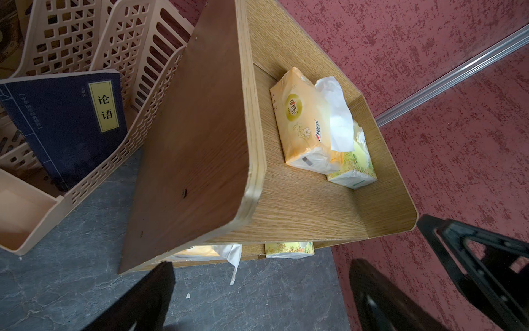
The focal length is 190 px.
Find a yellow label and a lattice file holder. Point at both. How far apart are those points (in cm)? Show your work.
Yellow label: pixel (102, 93), depth ≈ 30.1 cm
Lattice file holder: pixel (144, 37), depth ≈ 32.9 cm
Difference in the image plane ≈ 11.5 cm
Depth difference = 32.9 - 30.1 = 2.8 cm
Straight-line distance = √(difference in the image plane² + depth difference²) = √(11.5² + 2.8²) = 11.8 cm
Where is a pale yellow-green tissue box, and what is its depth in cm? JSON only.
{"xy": [280, 250], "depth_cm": 31.8}
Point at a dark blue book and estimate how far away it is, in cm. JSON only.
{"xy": [65, 109], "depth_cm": 27.2}
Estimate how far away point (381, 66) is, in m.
0.583
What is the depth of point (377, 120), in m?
0.793
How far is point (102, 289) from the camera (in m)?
0.315
